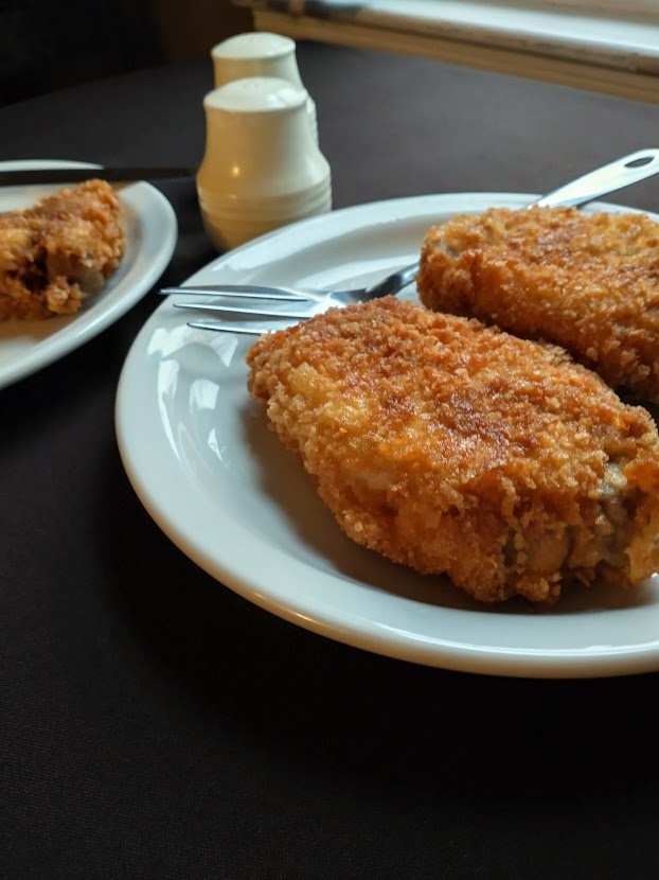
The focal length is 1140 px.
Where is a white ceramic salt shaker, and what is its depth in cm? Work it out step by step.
Pixel: (260, 161)
Edge pixels: (253, 238), (266, 76)
Apparent size = √((266 − 253)² + (238 − 76)²) = 163 px
Actual size ≈ 7.8 cm
Distance from the camera = focal length × actual size / apparent size = 1140 × 7.8 / 163 = 54.6 cm
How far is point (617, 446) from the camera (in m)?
0.40
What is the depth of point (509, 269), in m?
0.47
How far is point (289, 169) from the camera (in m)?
0.55
